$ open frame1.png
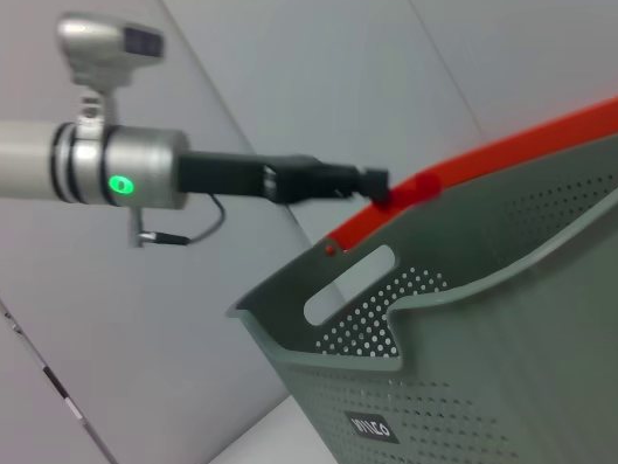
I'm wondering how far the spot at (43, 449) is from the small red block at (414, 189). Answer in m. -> 0.533 m.
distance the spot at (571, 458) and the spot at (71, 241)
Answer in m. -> 0.698 m.
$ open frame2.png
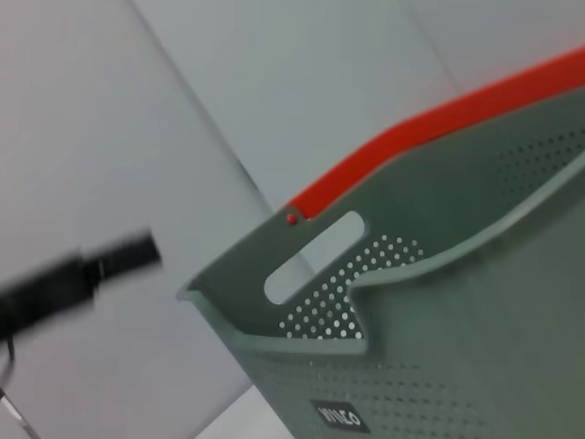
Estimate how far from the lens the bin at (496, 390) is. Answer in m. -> 0.325 m.
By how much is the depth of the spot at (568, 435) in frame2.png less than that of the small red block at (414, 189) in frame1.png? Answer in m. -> 0.357 m.
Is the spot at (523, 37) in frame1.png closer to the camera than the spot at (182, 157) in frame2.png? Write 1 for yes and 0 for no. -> 1
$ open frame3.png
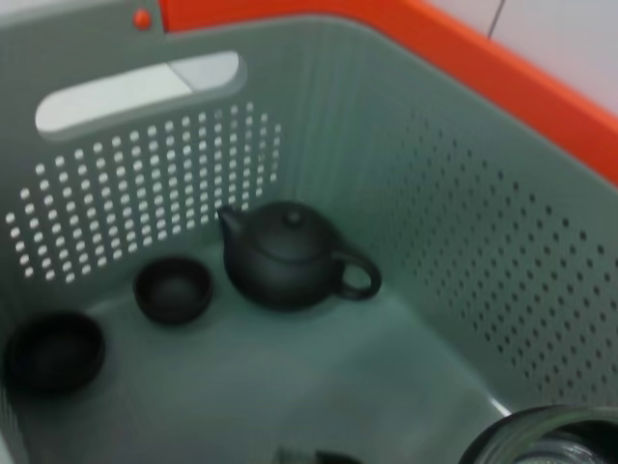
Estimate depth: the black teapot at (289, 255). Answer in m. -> 0.371 m.
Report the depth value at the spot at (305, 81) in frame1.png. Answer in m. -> 0.795 m.
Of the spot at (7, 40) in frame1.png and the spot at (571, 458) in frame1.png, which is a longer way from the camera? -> The spot at (7, 40) in frame1.png.
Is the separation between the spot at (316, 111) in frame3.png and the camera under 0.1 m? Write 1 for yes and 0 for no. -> 0
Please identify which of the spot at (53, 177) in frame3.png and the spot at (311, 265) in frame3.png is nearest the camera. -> The spot at (53, 177) in frame3.png.
